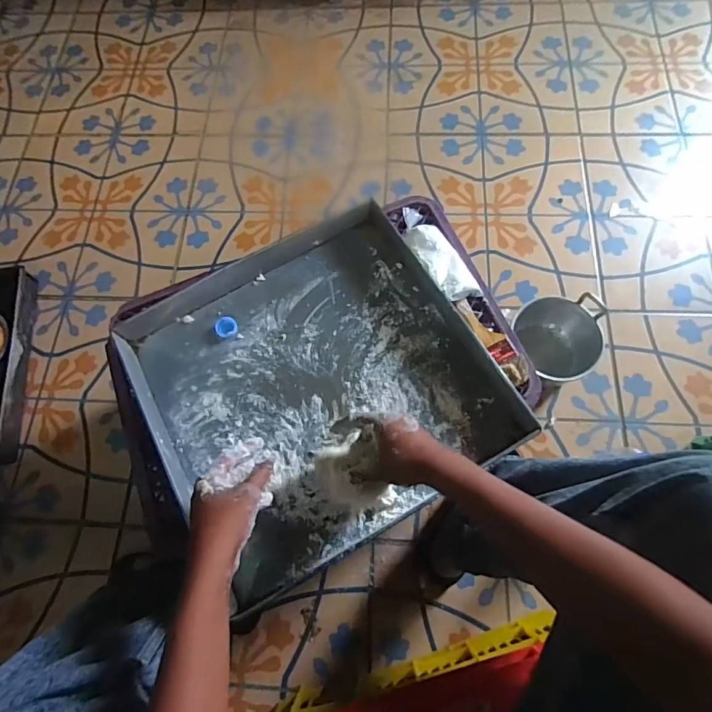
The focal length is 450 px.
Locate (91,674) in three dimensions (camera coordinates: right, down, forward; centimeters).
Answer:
(-25.2, 30.3, 42.9)

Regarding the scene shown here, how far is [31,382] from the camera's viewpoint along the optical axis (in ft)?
3.250

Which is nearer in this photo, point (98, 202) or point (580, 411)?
point (580, 411)

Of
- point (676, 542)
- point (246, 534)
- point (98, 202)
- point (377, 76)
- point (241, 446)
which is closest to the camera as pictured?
point (676, 542)

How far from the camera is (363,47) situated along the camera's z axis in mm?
1328

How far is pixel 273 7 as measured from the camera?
1.412 m

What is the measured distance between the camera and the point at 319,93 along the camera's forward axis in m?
1.301

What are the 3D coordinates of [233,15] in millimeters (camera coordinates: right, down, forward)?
(-381, -1060, 1405)

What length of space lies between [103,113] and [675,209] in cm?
153.4

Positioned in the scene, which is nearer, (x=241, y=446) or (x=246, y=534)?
(x=246, y=534)

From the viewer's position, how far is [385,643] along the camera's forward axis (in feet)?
2.663

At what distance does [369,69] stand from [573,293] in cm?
86.3

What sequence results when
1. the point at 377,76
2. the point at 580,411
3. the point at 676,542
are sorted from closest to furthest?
1. the point at 676,542
2. the point at 580,411
3. the point at 377,76

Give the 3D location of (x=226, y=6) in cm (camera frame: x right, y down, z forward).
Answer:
(-40.5, -109.8, 141.7)

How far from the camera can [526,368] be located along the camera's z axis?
0.665 meters

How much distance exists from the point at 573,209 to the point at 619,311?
0.285 metres

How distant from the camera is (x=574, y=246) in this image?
1.076 metres

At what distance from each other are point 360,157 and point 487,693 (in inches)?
45.67

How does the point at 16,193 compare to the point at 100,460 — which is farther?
the point at 16,193

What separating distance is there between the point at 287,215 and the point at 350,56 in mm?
562

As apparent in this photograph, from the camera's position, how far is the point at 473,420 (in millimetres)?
657

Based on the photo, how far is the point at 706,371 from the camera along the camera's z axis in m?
0.954

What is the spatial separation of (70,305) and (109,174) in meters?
0.388
